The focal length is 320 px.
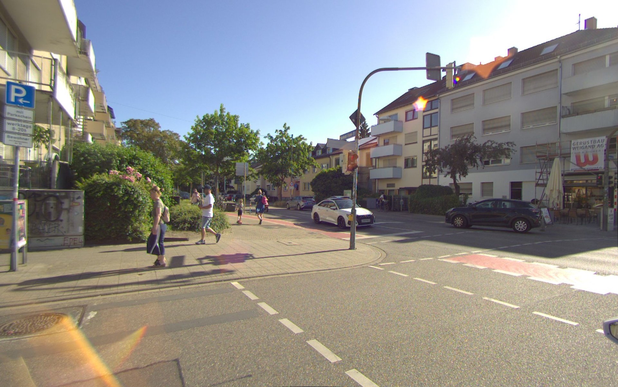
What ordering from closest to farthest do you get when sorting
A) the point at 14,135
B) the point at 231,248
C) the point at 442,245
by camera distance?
the point at 14,135
the point at 231,248
the point at 442,245

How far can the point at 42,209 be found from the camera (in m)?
7.75

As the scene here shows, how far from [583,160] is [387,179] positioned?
2154 cm

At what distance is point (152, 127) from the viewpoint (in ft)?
198

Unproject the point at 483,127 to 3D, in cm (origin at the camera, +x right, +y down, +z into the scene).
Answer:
(1639, -621, 3015)

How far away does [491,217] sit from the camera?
49.6ft

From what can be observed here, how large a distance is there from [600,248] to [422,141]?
94.6 feet

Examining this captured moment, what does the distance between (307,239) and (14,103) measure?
7930 millimetres

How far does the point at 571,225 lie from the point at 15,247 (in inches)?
930

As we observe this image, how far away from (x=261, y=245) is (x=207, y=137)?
79.6 ft

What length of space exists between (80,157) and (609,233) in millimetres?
20957

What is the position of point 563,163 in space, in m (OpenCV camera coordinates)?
(18.53, -2.32, 23.30)

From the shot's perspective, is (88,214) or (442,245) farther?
(442,245)

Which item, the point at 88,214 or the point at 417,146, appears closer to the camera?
the point at 88,214

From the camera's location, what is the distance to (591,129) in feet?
75.3

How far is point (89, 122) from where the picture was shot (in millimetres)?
29141

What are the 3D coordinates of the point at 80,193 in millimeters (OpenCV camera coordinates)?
(-6023, -49, 8284)

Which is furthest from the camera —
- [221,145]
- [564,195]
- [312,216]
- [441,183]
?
[441,183]

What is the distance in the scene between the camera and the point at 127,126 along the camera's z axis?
60556mm

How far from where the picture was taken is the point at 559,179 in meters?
24.6

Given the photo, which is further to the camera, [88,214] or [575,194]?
[575,194]

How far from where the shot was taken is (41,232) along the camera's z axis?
7.74m

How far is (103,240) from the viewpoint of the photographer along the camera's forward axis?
8.66 meters
